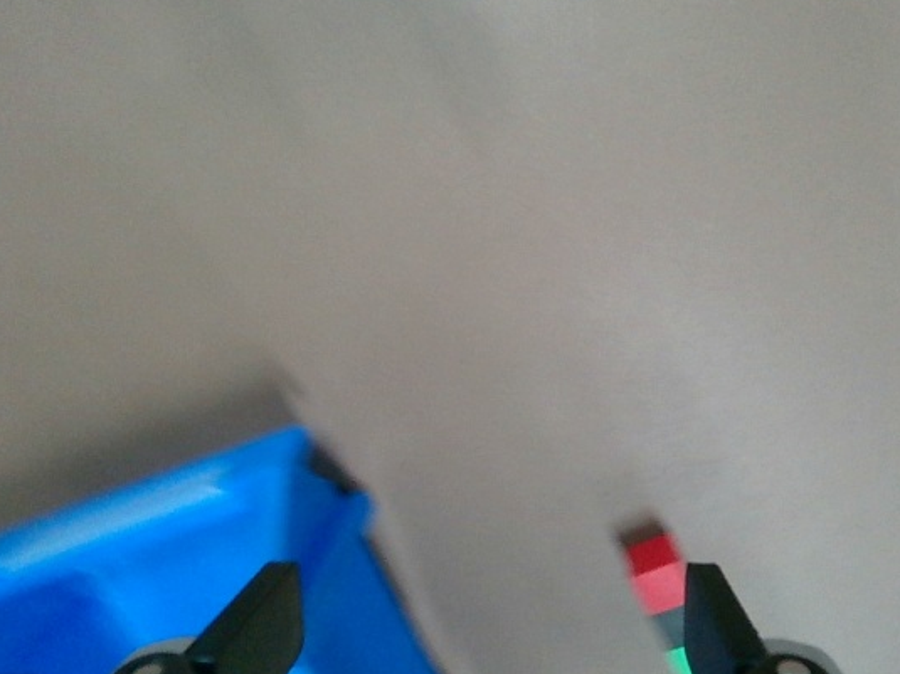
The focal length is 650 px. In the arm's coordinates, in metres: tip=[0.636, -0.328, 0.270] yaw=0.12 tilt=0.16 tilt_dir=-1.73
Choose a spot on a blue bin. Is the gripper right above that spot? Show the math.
Blue bin: pixel (128, 570)
Spot straight below the gripper: (536, 356)
Offset right in the picture: about -0.292 m
Offset up in the picture: about -0.151 m
Picture right, in the arm's axes = (cos(yaw), sin(yaw)) = (cos(0.12), sin(0.12)) = (0.993, 0.120)
Picture up, in the arm's axes = (-sin(yaw), cos(yaw)) = (-0.120, 0.993)
Move = offset right * picture right + offset up * picture up = -0.292 * (0.993, 0.120) + (-0.151) * (-0.120, 0.993) = (-0.272, -0.185) m
Goal = tip + move = (0.636, -0.328) + (-0.272, -0.185) = (0.364, -0.513) m
Distance to move = sqrt((-0.272)^2 + (-0.185)^2) = 0.329 m
Lined up (within 0.02 m)? 0.329 >= 0.02, so no
